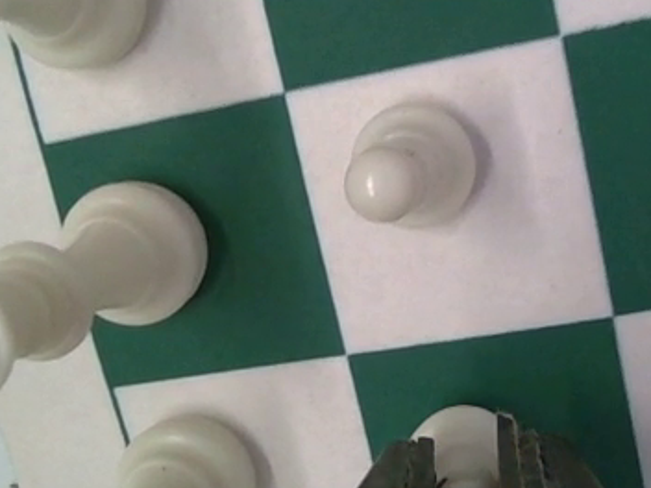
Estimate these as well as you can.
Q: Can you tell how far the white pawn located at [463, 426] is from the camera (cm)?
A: Around 11 cm.
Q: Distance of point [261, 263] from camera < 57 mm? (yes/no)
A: No.
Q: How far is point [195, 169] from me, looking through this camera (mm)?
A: Around 114 mm.
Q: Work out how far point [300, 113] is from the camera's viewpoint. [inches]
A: Around 4 in.
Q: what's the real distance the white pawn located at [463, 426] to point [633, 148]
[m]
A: Around 0.04 m.
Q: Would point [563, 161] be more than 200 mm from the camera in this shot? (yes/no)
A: No.
